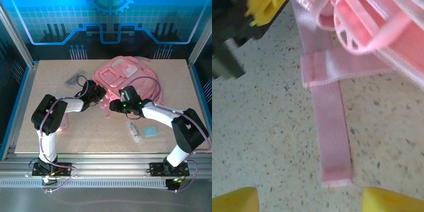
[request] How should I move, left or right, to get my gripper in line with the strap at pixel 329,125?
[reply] Right.
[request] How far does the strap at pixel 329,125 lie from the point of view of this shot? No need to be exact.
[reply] 189 mm.
